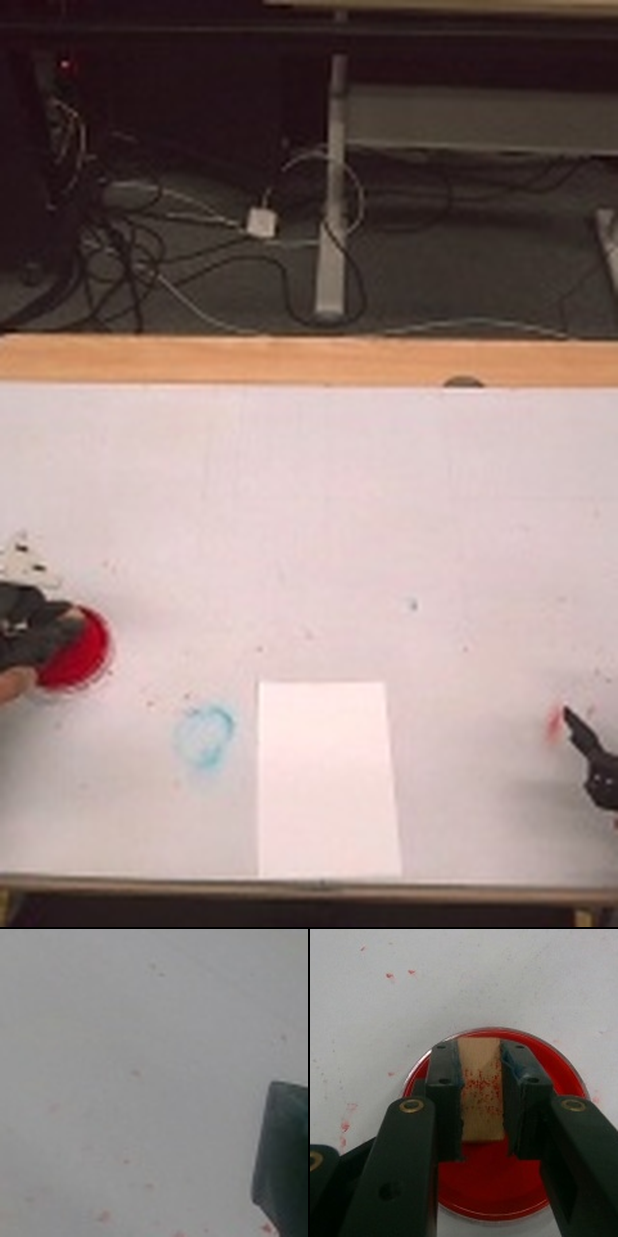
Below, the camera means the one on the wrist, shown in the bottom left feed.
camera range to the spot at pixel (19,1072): 20.2 cm
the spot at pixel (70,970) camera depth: 26.0 cm
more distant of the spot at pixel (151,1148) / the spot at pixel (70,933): the spot at pixel (70,933)
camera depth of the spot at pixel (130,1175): 19.9 cm
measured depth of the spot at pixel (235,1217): 21.4 cm
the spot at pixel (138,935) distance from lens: 31.3 cm
